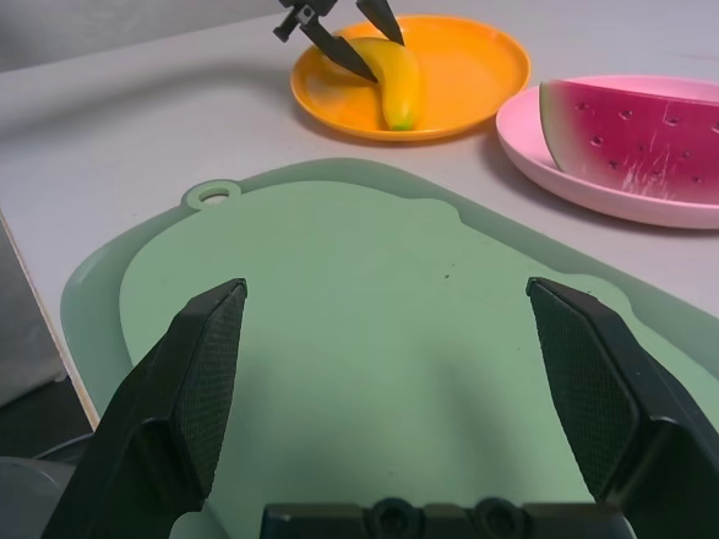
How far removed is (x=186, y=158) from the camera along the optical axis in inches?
14.49

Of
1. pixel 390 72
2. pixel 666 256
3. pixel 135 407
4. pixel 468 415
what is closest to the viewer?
pixel 135 407

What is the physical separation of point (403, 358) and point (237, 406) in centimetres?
7.3

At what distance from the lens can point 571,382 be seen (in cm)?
10.4

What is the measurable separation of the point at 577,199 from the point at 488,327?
0.371ft

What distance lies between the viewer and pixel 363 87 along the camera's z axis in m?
0.43

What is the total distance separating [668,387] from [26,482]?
13.96 inches

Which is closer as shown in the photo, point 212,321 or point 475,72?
point 212,321

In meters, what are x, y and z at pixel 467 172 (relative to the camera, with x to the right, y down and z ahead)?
(0.075, -0.068, 0.335)

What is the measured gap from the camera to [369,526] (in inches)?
2.38

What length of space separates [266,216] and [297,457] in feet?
0.54

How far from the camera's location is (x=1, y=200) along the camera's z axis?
1.081ft

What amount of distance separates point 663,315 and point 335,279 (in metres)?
0.15

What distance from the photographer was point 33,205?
32.1 centimetres

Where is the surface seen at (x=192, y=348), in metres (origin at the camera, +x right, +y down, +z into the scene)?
(-0.032, 0.015, 0.092)

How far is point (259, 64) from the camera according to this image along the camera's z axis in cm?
53.7

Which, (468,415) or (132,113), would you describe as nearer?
(468,415)

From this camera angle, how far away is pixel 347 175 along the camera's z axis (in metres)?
0.34

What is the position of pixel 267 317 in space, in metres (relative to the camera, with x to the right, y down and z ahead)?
(-0.045, 0.024, 0.235)

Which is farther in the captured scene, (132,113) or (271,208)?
(132,113)

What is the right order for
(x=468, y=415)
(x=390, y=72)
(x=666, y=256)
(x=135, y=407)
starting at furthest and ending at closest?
(x=390, y=72) → (x=666, y=256) → (x=468, y=415) → (x=135, y=407)

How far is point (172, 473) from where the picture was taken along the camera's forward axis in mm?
83

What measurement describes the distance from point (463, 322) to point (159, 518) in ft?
0.54
